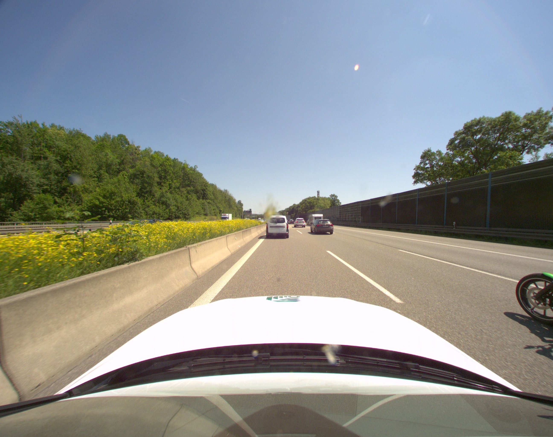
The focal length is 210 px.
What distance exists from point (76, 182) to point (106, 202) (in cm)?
893

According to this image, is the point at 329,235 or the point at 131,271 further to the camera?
the point at 329,235

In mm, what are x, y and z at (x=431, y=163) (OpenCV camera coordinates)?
(32734, -11455, 44905)

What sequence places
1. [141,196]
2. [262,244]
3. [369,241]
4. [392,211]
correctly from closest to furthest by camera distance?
[262,244], [369,241], [392,211], [141,196]

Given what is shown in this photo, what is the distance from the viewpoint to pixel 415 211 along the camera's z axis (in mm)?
23861

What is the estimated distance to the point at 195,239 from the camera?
19.6 ft

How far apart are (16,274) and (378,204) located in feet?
117

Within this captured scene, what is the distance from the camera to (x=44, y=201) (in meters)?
31.2

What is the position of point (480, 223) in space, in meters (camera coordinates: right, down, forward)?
(15.55, 0.44, 16.07)

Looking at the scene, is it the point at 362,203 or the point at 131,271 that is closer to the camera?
the point at 131,271

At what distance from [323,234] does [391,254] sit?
11.3m

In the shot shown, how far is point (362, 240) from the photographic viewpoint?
14.3 m

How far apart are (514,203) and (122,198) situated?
48.9 m

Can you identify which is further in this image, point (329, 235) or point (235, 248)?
point (329, 235)

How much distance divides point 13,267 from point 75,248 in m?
0.99

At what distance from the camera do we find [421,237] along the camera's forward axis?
16083 millimetres

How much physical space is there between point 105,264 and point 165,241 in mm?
1584

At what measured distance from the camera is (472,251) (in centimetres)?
933

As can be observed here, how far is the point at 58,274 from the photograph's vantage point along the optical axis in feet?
8.46

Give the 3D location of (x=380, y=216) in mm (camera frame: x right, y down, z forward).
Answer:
(15469, -85, 32003)

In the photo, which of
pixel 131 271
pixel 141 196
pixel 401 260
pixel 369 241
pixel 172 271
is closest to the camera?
pixel 131 271

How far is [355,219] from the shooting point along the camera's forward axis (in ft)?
140

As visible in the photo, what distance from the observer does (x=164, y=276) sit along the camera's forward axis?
408 cm
